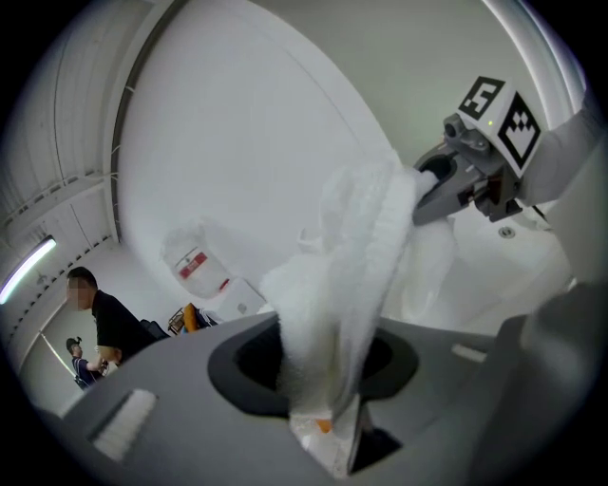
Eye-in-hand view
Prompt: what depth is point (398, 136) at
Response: 46.6 centimetres.

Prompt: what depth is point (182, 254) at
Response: 66.7 centimetres.

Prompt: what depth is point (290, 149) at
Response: 47.4 centimetres.

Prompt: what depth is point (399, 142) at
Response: 47.9 centimetres.

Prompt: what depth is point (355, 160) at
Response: 44.2 centimetres.

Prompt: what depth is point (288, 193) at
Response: 56.0 centimetres.

